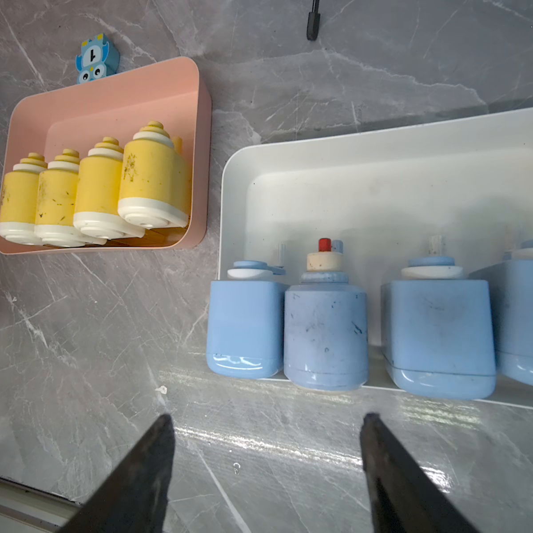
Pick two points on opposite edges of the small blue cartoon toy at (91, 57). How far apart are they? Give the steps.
True span ≈ 5.7 cm
Opposite edges: (76, 62), (118, 51)
Span in pixels = √((118 − 76)² + (62 − 51)²) = 43 px
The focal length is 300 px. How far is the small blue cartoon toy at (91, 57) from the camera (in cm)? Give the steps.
Distance = focal length × true span ÷ span in pixels = 300 × 5.7 ÷ 43 = 39.8 cm
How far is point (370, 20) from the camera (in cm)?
29.4
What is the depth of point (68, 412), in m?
0.343
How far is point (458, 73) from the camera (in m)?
0.263
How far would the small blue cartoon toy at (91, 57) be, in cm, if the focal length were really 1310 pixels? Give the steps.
Distance = focal length × true span ÷ span in pixels = 1310 × 5.7 ÷ 43 = 173.7 cm
